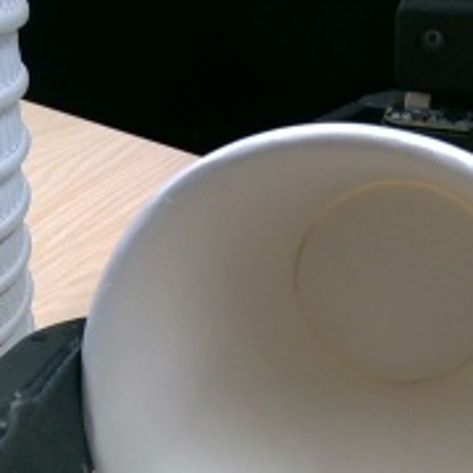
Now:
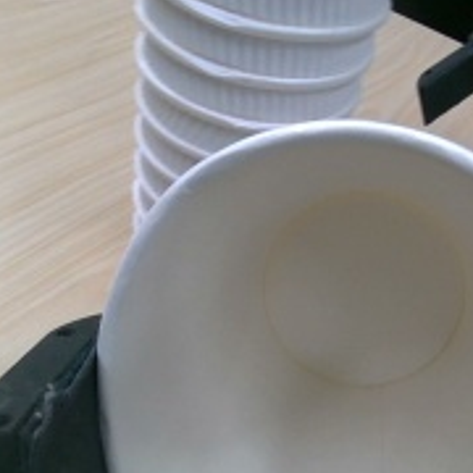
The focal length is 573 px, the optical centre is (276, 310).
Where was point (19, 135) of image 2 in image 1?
out of view
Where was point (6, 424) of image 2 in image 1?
on the gripper
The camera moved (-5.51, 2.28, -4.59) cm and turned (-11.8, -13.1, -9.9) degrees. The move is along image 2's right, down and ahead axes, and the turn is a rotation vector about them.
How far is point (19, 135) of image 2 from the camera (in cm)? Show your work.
Match in image 1: out of view, so can't triangulate
Depth by eye ≈ 31.8 cm
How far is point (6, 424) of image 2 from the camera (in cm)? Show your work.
Match in image 1: it moves with the camera, so can't triangulate
Depth by eye ≈ 6.6 cm
